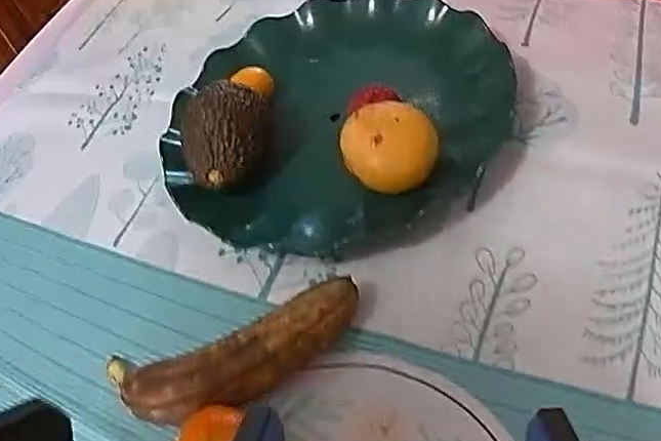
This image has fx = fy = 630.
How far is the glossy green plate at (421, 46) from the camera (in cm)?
41.0
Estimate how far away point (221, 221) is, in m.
0.36
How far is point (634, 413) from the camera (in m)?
0.28
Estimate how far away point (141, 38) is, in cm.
53.9
